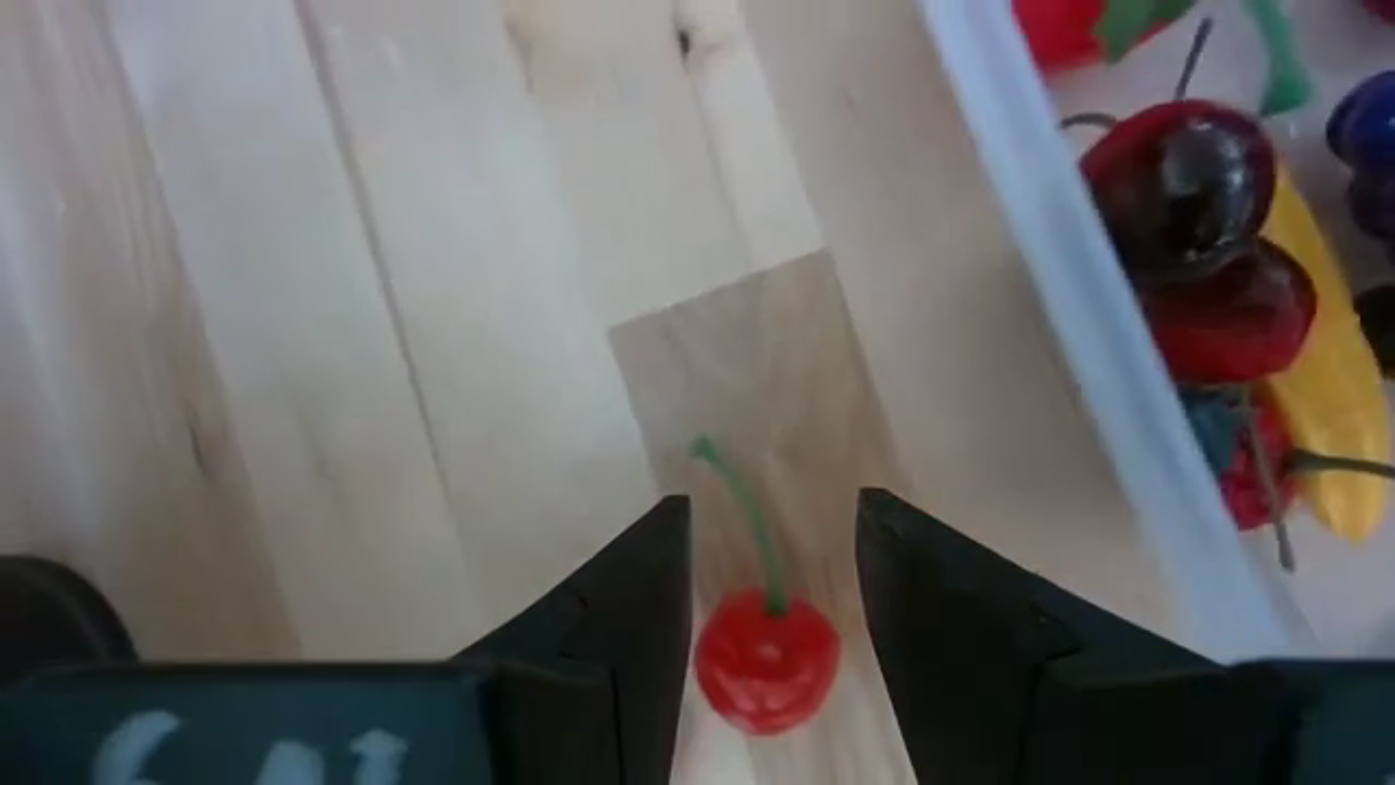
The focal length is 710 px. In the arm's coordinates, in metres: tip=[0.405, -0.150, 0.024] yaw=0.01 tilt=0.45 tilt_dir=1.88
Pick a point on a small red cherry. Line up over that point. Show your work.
Small red cherry: at (763, 657)
Going straight down, the gripper lands at: (778, 510)
Error right in the image ≈ -0.001 m
Error up in the image ≈ -0.023 m
Image right, in the arm's axes = (cos(yaw), sin(yaw)) = (cos(0.01), sin(0.01)) = (1.000, 0.010)
Image up, in the arm's axes = (-sin(yaw), cos(yaw)) = (-0.010, 1.000)
Move = error right × image right + error up × image up = -0.001 × (1.000, 0.010) + (-0.023) × (-0.010, 1.000) = (-0.001, -0.023) m
New position = tip + move = (0.405, -0.150) + (-0.001, -0.023) = (0.404, -0.173) m
Length of the move = √((-0.001)² + (-0.023)²) = 0.023 m
Lined up before the move (within 0.02 m)? 0.023 ≥ 0.02, so no
